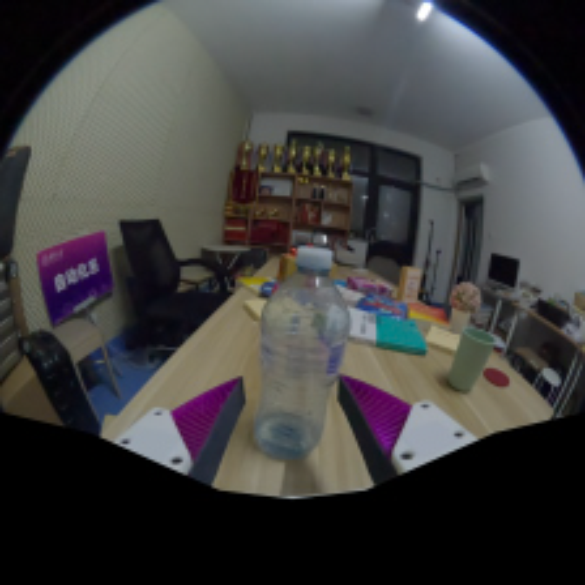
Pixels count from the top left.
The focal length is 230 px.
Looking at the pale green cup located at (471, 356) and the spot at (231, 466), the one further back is the pale green cup located at (471, 356).
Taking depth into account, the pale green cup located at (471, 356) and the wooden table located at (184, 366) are 0.48 metres apart.
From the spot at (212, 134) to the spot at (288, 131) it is 1.51 metres.
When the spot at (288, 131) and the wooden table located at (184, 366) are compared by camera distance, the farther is the spot at (288, 131).
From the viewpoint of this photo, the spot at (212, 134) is 2.07 metres away.
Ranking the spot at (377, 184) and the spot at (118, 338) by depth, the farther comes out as the spot at (377, 184).
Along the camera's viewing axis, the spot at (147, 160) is 1.23 metres out.
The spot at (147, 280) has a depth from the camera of 1.12 metres.
